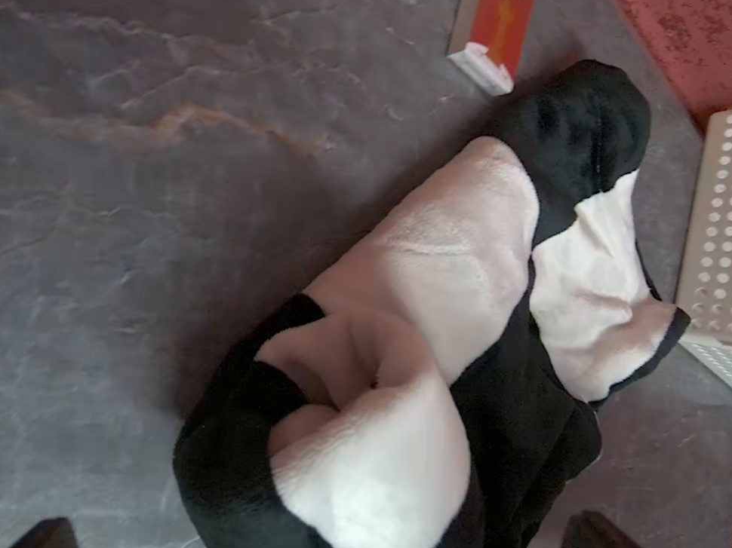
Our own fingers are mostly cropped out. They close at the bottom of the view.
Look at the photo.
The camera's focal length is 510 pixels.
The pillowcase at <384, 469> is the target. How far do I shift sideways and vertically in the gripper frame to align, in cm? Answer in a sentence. To center the pillowcase at <384, 469> on the tool axis, the gripper moves 2.1 cm to the right and 4.9 cm down.
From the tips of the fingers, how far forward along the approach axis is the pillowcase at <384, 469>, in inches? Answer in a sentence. In the pointing direction, the distance still to close between the jaws and the pillowcase at <384, 469> is 2.3 in.
